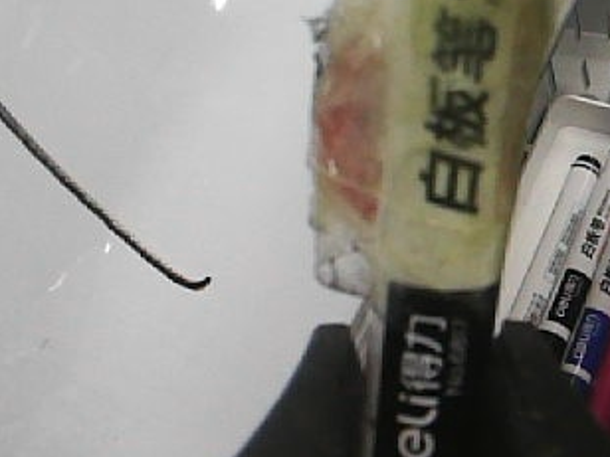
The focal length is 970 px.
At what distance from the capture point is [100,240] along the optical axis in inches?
9.93

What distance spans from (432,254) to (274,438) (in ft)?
0.082

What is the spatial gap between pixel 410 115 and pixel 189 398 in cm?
17.1

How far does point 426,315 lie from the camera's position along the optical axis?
104mm

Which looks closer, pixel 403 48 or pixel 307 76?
pixel 403 48

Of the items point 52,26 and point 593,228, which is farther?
point 593,228

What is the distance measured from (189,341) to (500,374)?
0.540 feet

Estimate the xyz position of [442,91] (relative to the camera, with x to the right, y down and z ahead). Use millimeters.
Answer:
(13, -13, 95)

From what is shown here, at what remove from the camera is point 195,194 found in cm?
26.3

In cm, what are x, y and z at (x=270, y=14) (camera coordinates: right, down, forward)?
(-1.0, -6.1, 27.9)

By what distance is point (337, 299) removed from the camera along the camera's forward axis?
0.277m

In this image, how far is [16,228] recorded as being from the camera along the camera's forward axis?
243 mm

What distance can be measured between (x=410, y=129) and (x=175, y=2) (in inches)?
7.25

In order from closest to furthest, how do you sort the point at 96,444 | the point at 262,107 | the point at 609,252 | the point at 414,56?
the point at 414,56, the point at 96,444, the point at 262,107, the point at 609,252

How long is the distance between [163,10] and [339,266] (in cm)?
17.1

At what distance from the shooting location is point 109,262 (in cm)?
25.2

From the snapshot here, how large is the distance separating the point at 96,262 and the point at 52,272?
0.034 ft

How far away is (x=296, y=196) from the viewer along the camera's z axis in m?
0.275

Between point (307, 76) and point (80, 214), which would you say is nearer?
point (80, 214)

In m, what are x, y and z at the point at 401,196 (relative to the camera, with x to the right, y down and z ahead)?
(0.010, -0.003, 0.100)

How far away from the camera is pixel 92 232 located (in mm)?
252

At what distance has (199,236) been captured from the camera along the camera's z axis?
26.3cm

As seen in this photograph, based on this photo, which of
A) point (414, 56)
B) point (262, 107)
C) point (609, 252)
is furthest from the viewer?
point (609, 252)
